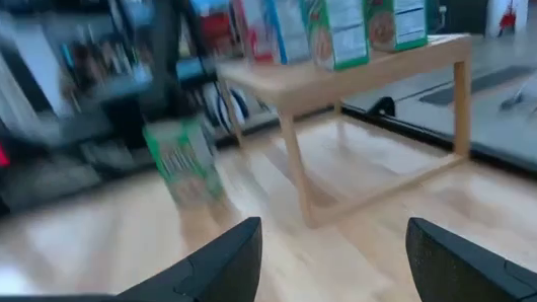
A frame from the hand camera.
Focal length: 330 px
Teleop check: in the wrist view, should I jog up or down to line up with the box at (332,8), and how far (meters)? A correction of 0.10 meters up.
If the gripper moves 0.57 meters in the direction it points, is it still short of the box at (332,8), or not? No.
